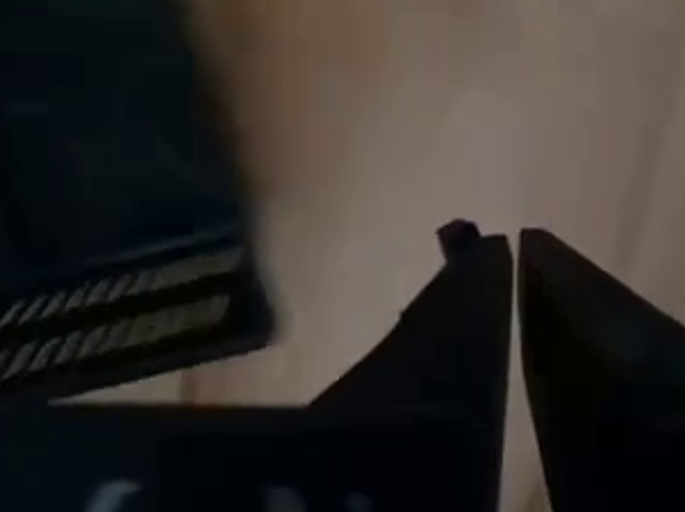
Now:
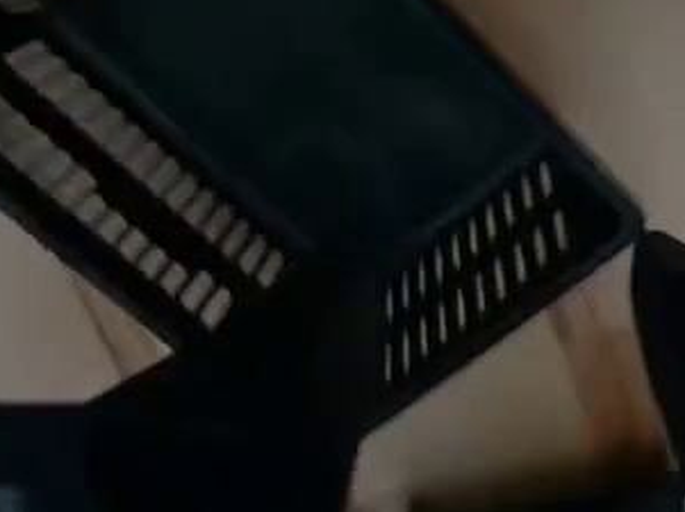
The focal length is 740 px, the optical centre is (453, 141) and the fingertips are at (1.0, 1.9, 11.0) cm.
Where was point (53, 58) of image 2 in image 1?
out of view
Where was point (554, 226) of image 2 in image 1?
[212, 304]
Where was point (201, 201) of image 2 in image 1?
out of view
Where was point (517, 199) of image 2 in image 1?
[193, 267]
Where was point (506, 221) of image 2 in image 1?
[174, 282]
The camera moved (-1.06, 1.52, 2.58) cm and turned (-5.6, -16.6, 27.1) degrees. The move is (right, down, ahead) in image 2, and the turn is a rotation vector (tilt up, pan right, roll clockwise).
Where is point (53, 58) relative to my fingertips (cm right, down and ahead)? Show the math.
In image 1: out of view, so can't triangulate
Depth: about 19.7 cm
Right of the camera: about -10.8 cm
Down from the camera: about -2.2 cm
From the fingertips = (right, down, depth) - fingertips = (-10.8, -2.2, 19.7) - (1.0, 1.9, 11.0) = (-11.8, -4.1, 8.7) cm
Is that point where the fingertips would close? no
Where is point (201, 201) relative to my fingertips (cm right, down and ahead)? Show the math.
In image 1: out of view, so can't triangulate
Depth: about 20.4 cm
Right of the camera = (x - centre x) * depth / focal length = (201 - 453) * 20.4 / 740 = -6.9 cm
Down from the camera = (y - centre y) * depth / focal length = (201 - 141) * 20.4 / 740 = 1.7 cm
From the fingertips = (right, down, depth) - fingertips = (-6.9, 1.7, 20.4) - (1.0, 1.9, 11.0) = (-7.9, -0.2, 9.4) cm
Is that point where the fingertips would close? no
